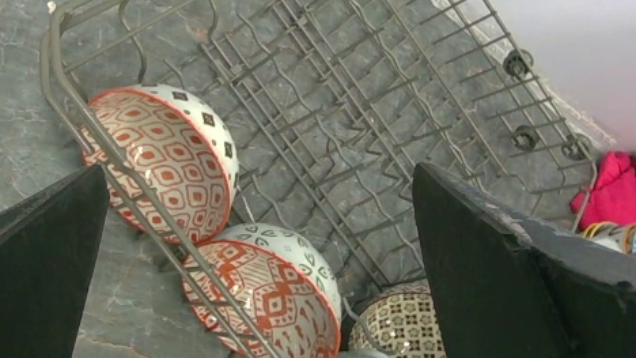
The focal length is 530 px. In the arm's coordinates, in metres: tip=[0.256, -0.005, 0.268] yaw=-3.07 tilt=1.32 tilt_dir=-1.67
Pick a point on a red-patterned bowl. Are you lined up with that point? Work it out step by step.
Red-patterned bowl: at (167, 149)
Spot straight below the gripper: (49, 263)
Gap right in the picture ≈ 0.047 m
Gap up in the picture ≈ 0.066 m
Picture right, in the arm's axes = (cos(yaw), sin(yaw)) = (cos(-3.07), sin(-3.07)) = (-0.997, -0.072)
Picture up, in the arm's axes = (-sin(yaw), cos(yaw)) = (0.072, -0.997)
Move = gap right × picture right + gap up × picture up = 0.047 × (-0.997, -0.072) + 0.066 × (0.072, -0.997) = (-0.042, -0.069) m
Target = tip + move = (0.256, -0.005) + (-0.042, -0.069) = (0.214, -0.074) m
Length of the move = √((-0.042)² + (-0.069)²) = 0.081 m
Lined up (within 0.02 m)? 0.081 ≥ 0.02, so no
